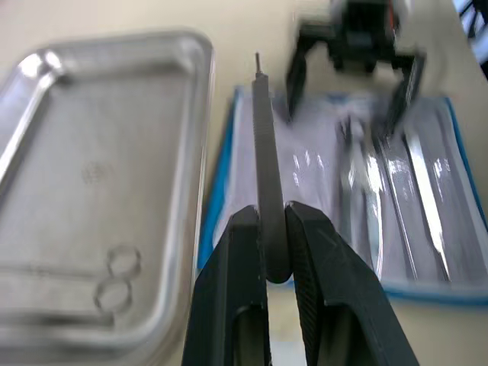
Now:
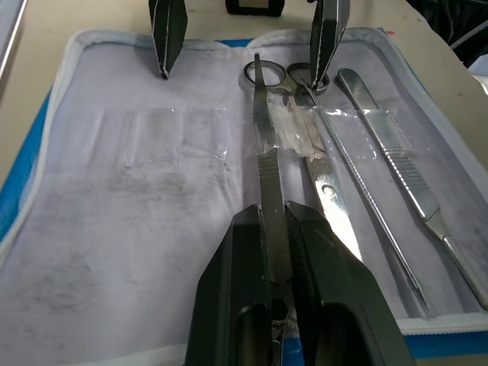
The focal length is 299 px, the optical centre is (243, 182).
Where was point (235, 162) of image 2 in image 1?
[328, 186]
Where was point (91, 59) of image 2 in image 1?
[246, 107]
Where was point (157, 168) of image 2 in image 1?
[285, 183]
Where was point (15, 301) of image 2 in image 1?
[222, 239]
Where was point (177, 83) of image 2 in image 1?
[297, 129]
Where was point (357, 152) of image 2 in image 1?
[402, 189]
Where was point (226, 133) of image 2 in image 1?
[324, 167]
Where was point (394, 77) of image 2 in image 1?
[443, 138]
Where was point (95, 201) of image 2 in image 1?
[254, 197]
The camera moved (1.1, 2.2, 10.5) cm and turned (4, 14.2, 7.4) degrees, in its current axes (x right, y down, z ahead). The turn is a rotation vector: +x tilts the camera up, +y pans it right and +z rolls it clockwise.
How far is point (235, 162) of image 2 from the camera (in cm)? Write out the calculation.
In image 1: (328, 186)
Lens distortion: small
Corrected for the turn = (328, 186) rotated by (-4, -14.2, -7.4) degrees = (253, 201)
Parallax in y = 201 - 162 = 39 px
Pixels from centre = 201 - 182 = 19 px
Depth = (focal length × move down - pixels from centre × move ahead) / parallax = (299 × 2.2 - 19 × 10.5) / 39 = (657.8 - 199.5) / 39 = 458.3 / 39 = 11.8 cm
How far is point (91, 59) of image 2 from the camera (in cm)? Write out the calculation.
In image 1: (246, 107)
Lens distortion: small
Corrected for the turn = (246, 107) rotated by (-4, -14.2, -7.4) degrees = (163, 132)
Parallax in y = 132 - 59 = 73 px
Pixels from centre = 132 - 182 = -50 px
Depth = (focal length × move down - pixels from centre × move ahead) / parallax = (299 × 2.2 - (-50) × 10.5) / 73 = (657.8 - (-525)) / 73 = 1182.8 / 73 = 16.2 cm
